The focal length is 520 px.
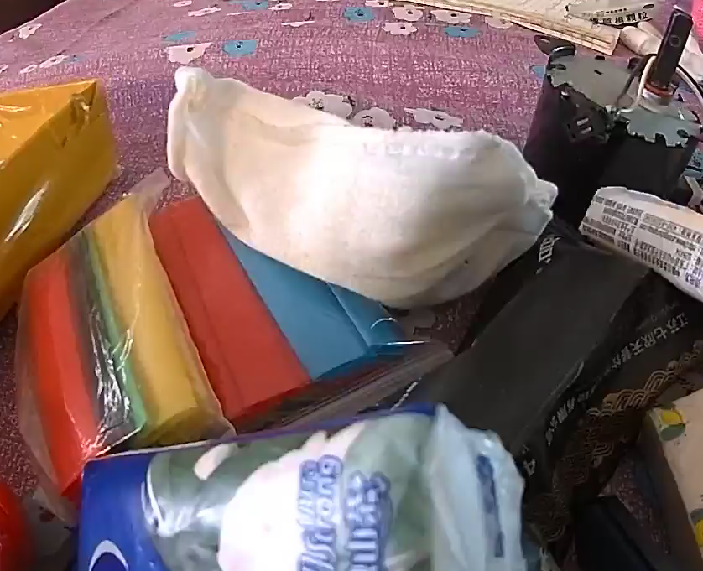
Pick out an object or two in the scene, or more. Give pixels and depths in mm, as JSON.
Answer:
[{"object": "white towel", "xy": [362, 204], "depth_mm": 105}, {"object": "black pack", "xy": [546, 331], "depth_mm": 90}]

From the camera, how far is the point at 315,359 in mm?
118

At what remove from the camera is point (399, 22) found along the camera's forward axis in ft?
1.057

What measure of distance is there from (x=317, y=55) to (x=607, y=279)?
0.749 ft

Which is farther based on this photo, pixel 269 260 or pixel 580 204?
pixel 580 204

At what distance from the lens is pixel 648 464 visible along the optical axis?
0.104 metres

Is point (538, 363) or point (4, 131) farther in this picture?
point (4, 131)

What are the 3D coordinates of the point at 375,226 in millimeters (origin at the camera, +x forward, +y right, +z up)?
(106, 5, 12)

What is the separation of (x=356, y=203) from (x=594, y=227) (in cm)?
7.7

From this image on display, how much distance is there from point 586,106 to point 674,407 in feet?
0.296

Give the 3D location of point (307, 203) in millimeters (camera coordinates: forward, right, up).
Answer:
(115, -10, 19)

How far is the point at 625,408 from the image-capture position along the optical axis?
108mm

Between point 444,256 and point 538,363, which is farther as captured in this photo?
point 444,256

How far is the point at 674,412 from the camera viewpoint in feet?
0.321

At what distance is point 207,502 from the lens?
61 millimetres

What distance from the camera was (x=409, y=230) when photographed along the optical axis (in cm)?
10.3

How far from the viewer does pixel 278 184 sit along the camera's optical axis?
0.391 feet

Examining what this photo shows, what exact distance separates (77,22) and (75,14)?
1.78 inches
